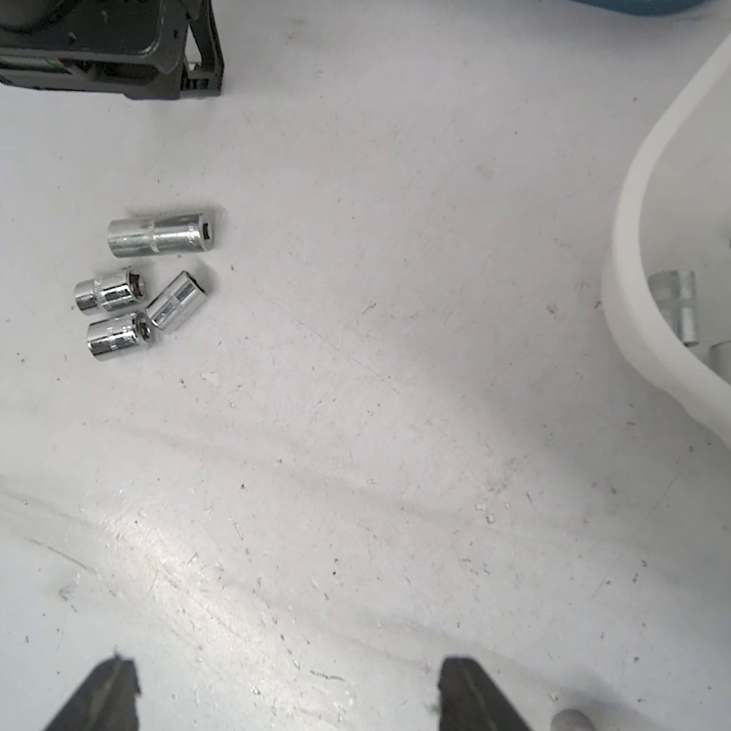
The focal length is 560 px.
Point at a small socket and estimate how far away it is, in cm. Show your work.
Location: (105, 294)
Edge pixels: (75, 303), (142, 283)
Span in the image = sqrt((142 - 75)^2 + (303 - 283)^2) = 70 px
Actual span ≈ 3.3 cm
Depth = focal length * actual span / span in the image = 560 * 3.3 / 70 = 26.4 cm
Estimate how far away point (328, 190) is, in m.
0.249
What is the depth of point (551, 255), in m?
0.221
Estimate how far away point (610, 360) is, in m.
0.210
